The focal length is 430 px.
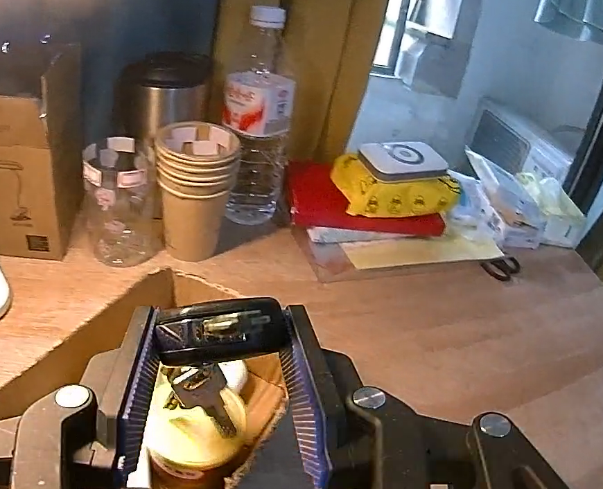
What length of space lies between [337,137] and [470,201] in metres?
0.194

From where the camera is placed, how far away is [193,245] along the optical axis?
385 millimetres

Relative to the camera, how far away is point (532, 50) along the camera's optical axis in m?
2.046

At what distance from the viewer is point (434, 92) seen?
7.091 ft

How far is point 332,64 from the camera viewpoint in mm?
434

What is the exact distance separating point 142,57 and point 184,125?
0.298 feet

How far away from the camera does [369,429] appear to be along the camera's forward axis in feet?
0.259

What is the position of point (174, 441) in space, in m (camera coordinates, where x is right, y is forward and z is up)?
(-0.060, 0.195, -0.102)

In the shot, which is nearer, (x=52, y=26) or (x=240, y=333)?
(x=240, y=333)

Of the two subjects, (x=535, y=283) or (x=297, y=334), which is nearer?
(x=297, y=334)

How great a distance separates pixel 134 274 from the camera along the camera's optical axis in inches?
14.40

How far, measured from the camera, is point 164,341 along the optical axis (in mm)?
108

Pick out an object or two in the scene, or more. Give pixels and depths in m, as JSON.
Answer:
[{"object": "black car key fob", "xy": [218, 332], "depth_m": 0.109}]

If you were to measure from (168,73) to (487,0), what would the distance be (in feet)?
7.165

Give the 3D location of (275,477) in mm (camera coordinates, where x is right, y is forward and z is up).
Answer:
(-10, 253, -154)

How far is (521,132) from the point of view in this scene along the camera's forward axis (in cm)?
198.7

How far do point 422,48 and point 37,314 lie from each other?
2.186 meters

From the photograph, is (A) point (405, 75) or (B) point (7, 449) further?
(A) point (405, 75)
